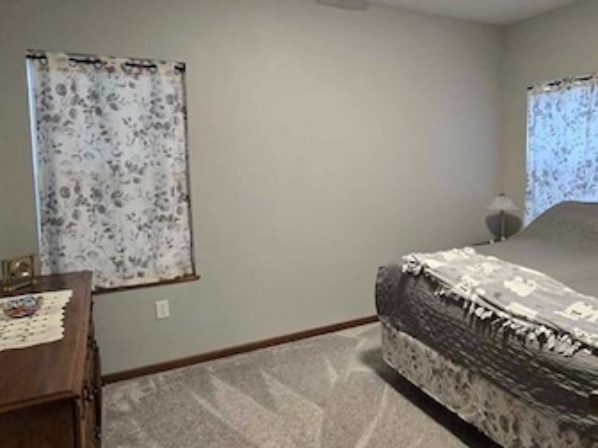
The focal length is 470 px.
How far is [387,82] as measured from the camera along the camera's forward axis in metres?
3.52

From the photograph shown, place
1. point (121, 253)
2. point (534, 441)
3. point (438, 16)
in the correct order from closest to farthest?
point (534, 441) < point (121, 253) < point (438, 16)

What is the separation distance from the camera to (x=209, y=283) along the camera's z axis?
318cm

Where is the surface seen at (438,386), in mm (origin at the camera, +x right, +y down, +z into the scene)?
(693, 783, 2260)

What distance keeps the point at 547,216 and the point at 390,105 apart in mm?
1459

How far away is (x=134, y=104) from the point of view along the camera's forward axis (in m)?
2.92

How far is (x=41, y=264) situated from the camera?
2.86m

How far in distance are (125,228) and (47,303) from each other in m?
0.93

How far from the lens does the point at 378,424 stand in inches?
90.9

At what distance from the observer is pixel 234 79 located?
3097 millimetres

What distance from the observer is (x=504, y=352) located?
178cm

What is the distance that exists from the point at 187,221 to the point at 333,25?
169 centimetres

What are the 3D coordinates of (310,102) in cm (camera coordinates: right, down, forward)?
(11, -86, 330)

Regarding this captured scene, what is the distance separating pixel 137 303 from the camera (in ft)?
9.97

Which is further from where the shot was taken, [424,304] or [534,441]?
[424,304]

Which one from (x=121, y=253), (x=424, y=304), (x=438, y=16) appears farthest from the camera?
(x=438, y=16)

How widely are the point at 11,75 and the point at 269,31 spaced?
1445mm

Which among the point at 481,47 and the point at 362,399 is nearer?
the point at 362,399

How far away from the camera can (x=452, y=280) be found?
2201mm

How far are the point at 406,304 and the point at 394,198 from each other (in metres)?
1.38

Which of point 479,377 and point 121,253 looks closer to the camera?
point 479,377

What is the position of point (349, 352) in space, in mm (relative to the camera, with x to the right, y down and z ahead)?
(362, 832, 3132)

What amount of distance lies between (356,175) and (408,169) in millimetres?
484
